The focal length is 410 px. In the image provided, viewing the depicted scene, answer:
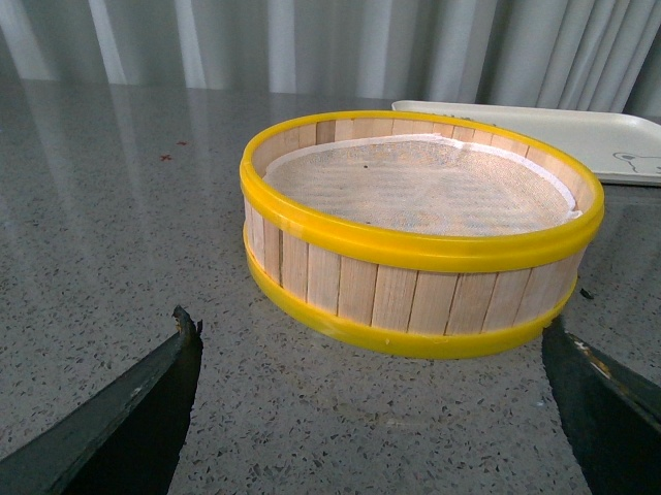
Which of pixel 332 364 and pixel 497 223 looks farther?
pixel 497 223

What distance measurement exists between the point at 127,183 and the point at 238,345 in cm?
23.5

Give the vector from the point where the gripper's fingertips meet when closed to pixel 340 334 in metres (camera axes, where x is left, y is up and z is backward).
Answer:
(0.004, -0.020, -0.109)

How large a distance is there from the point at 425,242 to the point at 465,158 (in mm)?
202

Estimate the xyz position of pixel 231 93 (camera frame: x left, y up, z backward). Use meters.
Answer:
(0.170, 0.277, -0.710)

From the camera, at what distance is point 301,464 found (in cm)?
15.6

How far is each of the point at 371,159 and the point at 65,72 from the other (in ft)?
2.207

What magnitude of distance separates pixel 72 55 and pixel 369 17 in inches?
20.38

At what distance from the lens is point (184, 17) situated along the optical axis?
0.652 metres

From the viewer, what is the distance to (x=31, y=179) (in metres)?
0.362

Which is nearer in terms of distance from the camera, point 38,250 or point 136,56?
point 38,250

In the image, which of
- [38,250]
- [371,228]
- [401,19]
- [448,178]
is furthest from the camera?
[401,19]

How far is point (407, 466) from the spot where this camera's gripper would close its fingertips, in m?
0.085

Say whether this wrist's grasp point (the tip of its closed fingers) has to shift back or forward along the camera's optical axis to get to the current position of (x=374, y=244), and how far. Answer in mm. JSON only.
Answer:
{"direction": "forward", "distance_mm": 76}

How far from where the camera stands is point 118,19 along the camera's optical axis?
25.97 inches

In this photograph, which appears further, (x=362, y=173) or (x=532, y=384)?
(x=362, y=173)

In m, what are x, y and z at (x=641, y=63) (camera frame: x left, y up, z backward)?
(-0.506, 0.309, -0.664)

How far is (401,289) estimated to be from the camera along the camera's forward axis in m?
0.186

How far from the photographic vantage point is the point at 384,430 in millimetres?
170

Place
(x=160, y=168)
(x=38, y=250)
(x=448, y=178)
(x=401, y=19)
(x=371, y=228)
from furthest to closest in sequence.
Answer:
(x=401, y=19) → (x=160, y=168) → (x=448, y=178) → (x=38, y=250) → (x=371, y=228)

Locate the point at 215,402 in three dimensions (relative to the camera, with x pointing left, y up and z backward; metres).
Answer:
(0.050, -0.065, -0.178)

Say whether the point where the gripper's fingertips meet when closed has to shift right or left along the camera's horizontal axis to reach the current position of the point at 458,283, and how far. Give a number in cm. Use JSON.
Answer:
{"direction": "right", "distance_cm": 4.8}

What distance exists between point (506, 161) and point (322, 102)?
17.10 inches

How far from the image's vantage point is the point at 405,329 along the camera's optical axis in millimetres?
197

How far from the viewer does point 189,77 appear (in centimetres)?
71.4

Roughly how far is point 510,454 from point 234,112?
565mm

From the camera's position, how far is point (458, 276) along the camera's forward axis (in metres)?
0.180
